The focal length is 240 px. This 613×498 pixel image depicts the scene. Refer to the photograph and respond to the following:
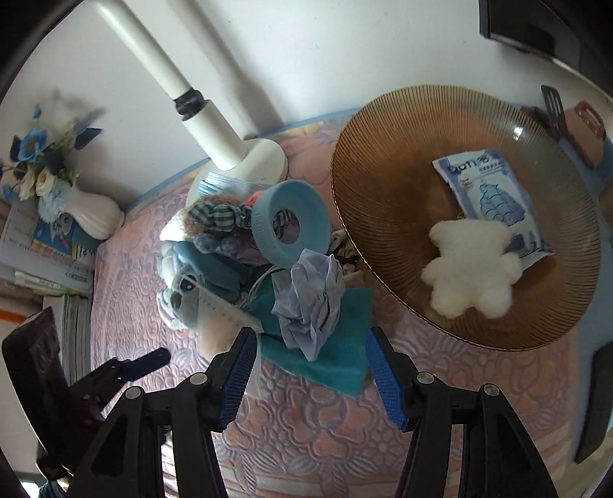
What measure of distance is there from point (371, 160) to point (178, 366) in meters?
0.309

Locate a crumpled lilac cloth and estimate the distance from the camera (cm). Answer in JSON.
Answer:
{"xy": [310, 303], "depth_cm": 13.9}

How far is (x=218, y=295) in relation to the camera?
0.661ft

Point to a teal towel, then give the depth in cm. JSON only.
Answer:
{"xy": [337, 364], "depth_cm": 17.2}

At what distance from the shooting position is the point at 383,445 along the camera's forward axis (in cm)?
15.5

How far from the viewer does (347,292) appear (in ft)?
0.602

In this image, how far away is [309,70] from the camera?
0.776ft

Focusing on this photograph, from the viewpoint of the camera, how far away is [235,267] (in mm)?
210

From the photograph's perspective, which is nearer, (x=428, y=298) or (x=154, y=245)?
(x=428, y=298)

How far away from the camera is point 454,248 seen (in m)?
0.160

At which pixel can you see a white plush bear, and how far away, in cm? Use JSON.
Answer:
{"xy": [471, 264], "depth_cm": 14.2}

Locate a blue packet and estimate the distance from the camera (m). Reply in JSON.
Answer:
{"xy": [494, 192], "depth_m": 0.168}

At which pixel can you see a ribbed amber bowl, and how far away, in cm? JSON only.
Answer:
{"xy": [383, 161], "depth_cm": 21.1}

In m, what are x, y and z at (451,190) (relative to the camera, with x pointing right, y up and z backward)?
(0.149, 0.080, -0.205)

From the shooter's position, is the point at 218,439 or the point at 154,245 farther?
the point at 154,245

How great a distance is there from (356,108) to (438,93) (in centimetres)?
14.6

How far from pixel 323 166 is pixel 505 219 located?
0.205 meters

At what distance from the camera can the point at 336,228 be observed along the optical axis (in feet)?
0.746

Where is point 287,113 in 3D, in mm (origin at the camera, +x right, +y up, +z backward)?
(-31, 232, -305)

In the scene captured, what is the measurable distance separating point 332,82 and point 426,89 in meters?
0.141

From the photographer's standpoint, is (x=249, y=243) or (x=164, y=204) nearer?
(x=249, y=243)

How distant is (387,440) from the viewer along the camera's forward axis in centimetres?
15.6
